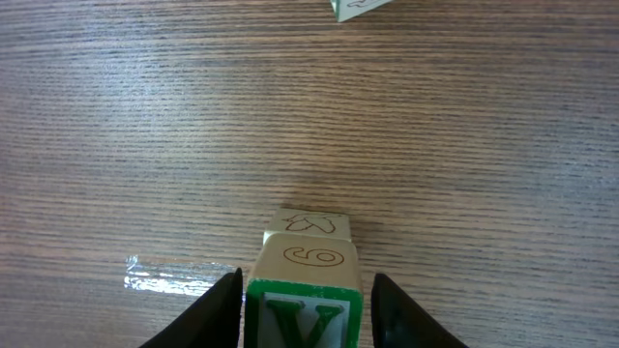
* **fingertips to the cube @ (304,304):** 0.6 inches
